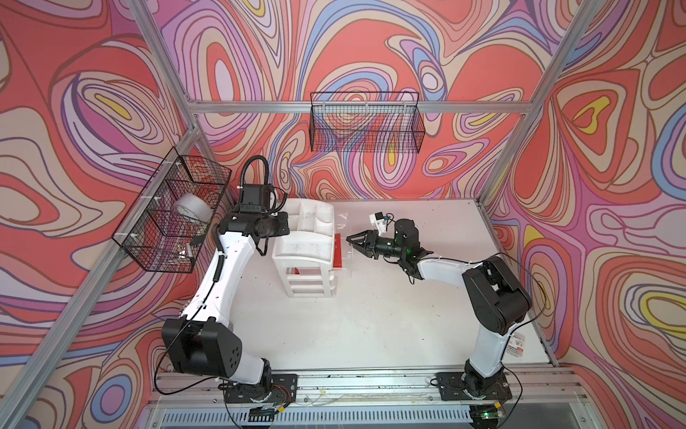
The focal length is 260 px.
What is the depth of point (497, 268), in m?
0.533
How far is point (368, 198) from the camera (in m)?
1.259
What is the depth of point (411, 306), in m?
0.905
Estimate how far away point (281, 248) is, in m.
0.818
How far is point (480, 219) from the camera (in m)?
1.170
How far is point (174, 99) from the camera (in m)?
0.861
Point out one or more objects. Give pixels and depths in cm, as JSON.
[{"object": "white tape roll", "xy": [192, 206], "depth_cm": 74.9}]
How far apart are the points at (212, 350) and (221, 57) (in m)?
0.840
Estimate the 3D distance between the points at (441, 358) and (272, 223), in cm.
65.6
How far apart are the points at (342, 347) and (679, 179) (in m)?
0.883
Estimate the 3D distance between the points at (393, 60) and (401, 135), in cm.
26.7
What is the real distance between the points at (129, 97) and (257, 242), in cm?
53.9
